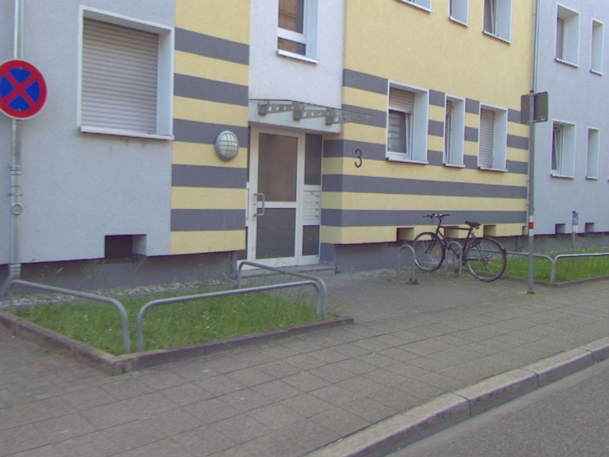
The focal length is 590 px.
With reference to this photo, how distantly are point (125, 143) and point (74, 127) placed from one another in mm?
681

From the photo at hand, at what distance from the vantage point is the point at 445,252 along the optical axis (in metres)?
10.6

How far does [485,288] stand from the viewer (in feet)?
30.0

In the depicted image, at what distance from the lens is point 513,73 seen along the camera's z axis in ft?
45.2

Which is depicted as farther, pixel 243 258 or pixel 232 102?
pixel 243 258

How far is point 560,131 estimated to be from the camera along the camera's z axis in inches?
654

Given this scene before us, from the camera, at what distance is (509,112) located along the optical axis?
13.8 m

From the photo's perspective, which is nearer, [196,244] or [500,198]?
[196,244]

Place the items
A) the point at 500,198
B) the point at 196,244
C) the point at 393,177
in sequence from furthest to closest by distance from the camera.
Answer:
the point at 500,198 > the point at 393,177 > the point at 196,244

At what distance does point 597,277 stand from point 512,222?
3.31m

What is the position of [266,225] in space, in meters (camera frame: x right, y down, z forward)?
(-0.60, -0.05, 9.17)

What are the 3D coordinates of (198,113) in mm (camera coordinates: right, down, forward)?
(-1387, -1441, 7587)

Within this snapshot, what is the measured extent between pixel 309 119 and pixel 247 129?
1195 mm

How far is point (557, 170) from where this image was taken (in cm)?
1550

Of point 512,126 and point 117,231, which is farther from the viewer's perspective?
point 512,126

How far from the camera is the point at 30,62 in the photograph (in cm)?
575

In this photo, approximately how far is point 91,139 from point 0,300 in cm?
196

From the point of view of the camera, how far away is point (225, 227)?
803 cm

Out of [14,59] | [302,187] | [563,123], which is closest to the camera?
[14,59]

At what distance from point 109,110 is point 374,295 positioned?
4.11 m

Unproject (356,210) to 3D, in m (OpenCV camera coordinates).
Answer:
(0.84, -0.30, 10.04)

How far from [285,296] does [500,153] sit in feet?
28.4

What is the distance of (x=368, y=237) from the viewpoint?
34.0 feet
